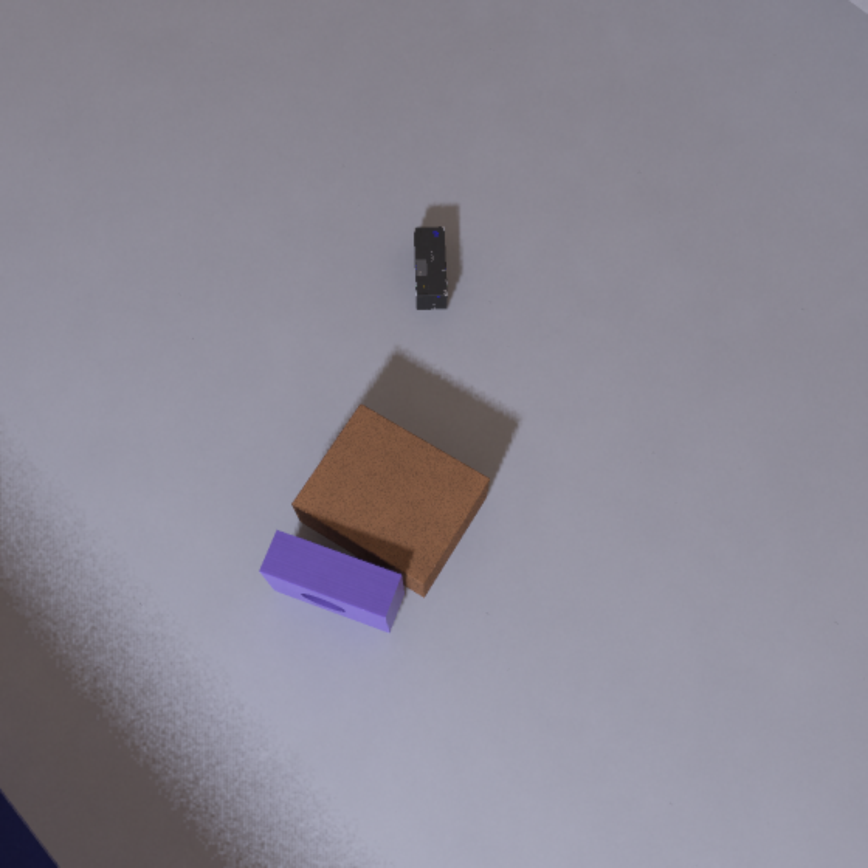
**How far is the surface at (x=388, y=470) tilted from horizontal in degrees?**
0

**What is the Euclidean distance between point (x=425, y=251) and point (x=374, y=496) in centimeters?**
21.5

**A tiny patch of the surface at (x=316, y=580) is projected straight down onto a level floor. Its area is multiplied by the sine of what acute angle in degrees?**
90

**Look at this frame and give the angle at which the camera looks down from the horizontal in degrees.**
70

